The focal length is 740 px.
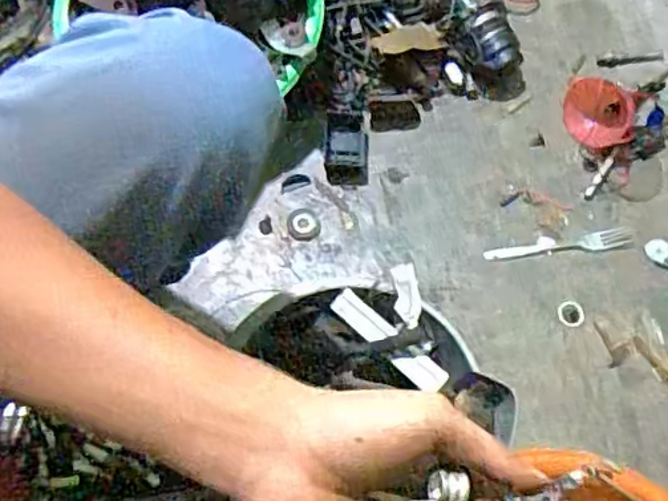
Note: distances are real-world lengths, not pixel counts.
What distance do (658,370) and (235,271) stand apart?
1.484ft

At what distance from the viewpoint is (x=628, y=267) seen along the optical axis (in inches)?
31.73

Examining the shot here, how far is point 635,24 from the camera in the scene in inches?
35.81

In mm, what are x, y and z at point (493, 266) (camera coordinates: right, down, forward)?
(174, 17, 796)

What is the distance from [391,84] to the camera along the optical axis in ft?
2.838

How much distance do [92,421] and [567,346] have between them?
0.550 meters

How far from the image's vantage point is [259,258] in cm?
80.9

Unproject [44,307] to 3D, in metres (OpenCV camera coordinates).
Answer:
(-0.127, 0.025, 0.335)

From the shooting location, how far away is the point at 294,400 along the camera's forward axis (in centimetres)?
34.4

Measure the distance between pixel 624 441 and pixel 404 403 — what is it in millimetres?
452

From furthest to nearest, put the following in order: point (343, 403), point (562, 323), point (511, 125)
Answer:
point (511, 125) → point (562, 323) → point (343, 403)

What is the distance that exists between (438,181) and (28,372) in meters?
0.558

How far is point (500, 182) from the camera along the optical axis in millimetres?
818

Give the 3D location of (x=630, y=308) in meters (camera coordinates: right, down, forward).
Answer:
(0.320, 0.063, 0.785)

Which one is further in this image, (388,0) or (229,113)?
(388,0)

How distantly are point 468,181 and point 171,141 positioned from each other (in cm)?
47.0

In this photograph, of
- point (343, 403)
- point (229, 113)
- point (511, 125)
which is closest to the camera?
point (343, 403)

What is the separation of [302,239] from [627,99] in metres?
0.409

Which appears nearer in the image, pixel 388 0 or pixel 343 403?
pixel 343 403

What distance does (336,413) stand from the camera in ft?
1.107

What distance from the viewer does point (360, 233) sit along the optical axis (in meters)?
0.814

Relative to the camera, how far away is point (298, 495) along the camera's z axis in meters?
0.331
